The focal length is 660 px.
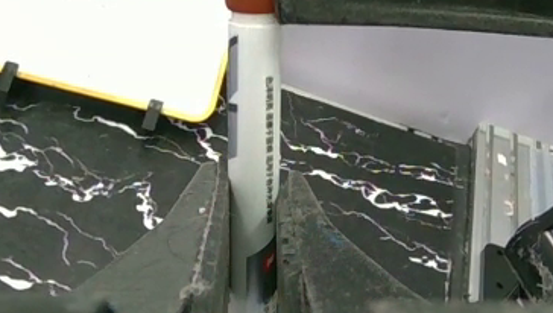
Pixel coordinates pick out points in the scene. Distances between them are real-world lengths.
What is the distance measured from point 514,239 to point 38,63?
46.4cm

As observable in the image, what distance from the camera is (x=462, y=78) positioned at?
754 mm

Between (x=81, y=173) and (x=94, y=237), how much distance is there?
0.243ft

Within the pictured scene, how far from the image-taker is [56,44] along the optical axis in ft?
2.120

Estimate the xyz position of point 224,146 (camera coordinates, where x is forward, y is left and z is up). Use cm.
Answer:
(67.0, 5.4, 1.1)

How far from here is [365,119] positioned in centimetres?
75.1

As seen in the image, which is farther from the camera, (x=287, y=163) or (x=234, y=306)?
(x=287, y=163)

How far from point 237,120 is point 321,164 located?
0.565 m

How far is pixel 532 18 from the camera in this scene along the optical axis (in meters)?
0.142

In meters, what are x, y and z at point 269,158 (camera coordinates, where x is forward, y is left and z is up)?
(0.124, 0.001, 0.000)

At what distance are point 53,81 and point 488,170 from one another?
0.472 m

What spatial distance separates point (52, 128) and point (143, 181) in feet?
0.361

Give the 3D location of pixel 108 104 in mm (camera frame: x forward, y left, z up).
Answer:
(676, 174, 55)

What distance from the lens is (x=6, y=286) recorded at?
20.05 inches

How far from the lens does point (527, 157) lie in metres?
0.761

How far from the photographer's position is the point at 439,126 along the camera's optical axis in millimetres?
786

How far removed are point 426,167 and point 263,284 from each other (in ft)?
1.995

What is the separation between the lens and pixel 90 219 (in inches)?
22.44

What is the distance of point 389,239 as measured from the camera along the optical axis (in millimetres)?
632
